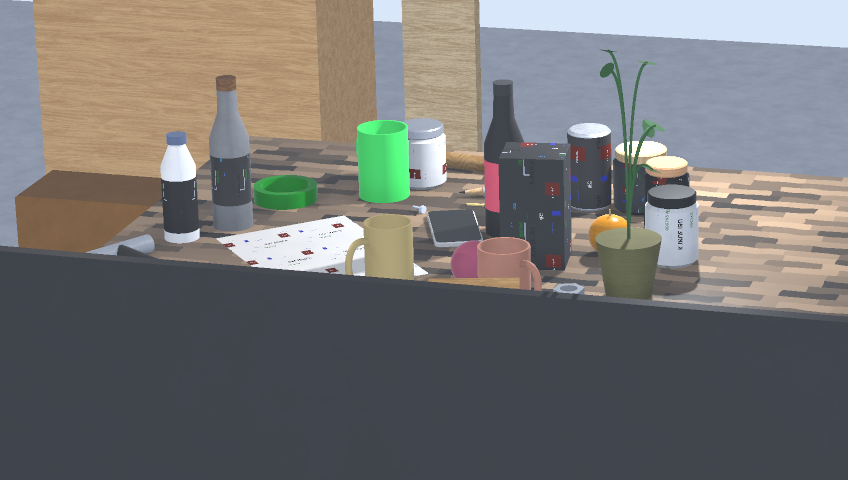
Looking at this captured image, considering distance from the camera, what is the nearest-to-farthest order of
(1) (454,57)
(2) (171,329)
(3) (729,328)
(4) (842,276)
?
(3) (729,328), (2) (171,329), (4) (842,276), (1) (454,57)

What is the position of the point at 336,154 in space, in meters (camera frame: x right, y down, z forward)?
(-0.141, -0.138, 4.803)

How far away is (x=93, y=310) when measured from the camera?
12.932ft

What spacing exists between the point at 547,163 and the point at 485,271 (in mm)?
215

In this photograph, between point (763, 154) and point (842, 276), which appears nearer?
point (842, 276)

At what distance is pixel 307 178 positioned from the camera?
461.1 centimetres

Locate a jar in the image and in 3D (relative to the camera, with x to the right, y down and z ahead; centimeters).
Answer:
(674,223), at (35.5, -2.3, 422.2)

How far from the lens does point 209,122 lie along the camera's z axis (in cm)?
743.8

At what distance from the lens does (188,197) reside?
4394mm

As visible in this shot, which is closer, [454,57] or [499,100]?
[499,100]

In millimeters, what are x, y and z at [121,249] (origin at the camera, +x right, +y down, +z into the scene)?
(-440, 14, 4323)

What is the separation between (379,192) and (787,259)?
0.664 m

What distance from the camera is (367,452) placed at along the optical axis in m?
3.884

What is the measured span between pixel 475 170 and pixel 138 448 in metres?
0.926

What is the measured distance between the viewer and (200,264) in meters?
3.884

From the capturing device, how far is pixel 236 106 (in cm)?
441.7

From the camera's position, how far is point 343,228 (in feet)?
14.617

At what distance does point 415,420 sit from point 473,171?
92.3 cm
